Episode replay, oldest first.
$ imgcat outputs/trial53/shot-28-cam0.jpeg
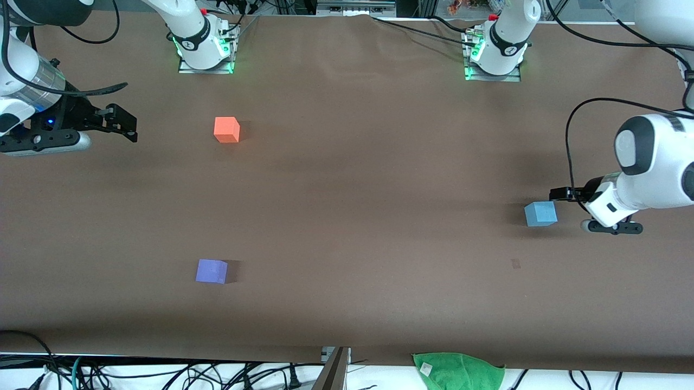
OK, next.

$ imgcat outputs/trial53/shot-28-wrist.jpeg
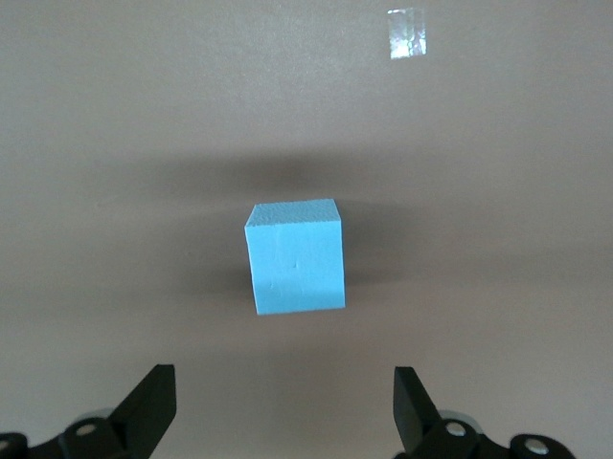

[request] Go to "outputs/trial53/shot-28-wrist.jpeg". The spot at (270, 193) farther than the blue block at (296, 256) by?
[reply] 1.8 inches
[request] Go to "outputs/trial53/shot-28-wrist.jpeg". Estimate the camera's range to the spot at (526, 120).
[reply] 10.7 inches
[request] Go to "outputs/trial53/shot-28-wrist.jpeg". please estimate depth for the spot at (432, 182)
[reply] 11.2 inches
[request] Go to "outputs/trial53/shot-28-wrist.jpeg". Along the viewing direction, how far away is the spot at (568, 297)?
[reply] 12.7 inches
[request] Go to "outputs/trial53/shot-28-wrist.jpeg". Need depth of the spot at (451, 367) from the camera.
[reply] 13.5 inches
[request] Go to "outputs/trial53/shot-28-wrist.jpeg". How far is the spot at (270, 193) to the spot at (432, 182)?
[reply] 4.9 inches
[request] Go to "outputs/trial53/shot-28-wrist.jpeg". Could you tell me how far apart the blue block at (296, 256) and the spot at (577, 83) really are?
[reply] 9.3 inches
